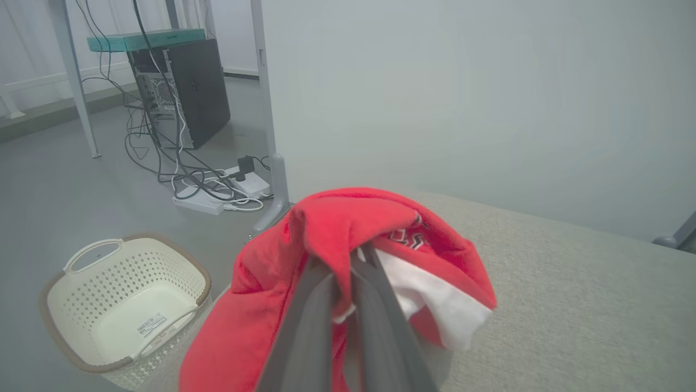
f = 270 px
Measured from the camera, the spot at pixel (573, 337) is 20.4 cm away.
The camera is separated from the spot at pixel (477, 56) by 50.5 cm.
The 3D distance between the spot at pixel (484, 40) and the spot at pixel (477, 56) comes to 2.9 cm.
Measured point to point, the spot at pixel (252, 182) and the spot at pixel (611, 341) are 106.1 cm apart.
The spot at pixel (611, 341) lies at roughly 20.0 cm from the camera.
